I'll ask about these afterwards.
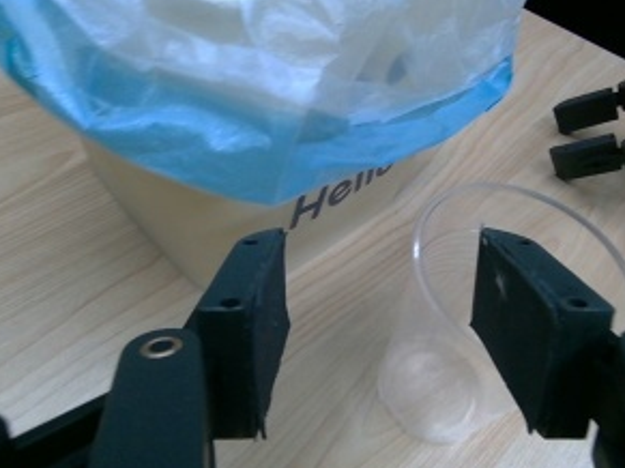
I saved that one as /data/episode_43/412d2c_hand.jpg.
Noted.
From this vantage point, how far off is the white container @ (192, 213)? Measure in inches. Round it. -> 7 inches
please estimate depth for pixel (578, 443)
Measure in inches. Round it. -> 8 inches
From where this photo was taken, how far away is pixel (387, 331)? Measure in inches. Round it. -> 9 inches
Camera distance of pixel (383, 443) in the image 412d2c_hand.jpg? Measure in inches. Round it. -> 7 inches
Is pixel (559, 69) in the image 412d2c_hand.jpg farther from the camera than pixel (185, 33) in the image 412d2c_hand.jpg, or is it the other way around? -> pixel (559, 69) in the image 412d2c_hand.jpg
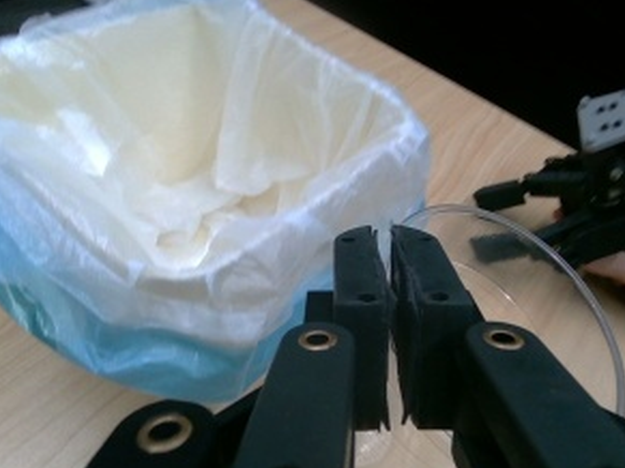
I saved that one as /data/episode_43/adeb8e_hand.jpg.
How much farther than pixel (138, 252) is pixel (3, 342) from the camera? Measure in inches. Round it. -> 5 inches
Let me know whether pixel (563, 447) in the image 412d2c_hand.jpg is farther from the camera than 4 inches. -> yep
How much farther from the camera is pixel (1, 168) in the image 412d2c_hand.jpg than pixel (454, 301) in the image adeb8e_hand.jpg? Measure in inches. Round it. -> 7 inches
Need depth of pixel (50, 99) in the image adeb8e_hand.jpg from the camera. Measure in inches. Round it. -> 9 inches
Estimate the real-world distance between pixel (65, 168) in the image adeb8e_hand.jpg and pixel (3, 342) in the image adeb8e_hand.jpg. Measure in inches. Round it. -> 5 inches
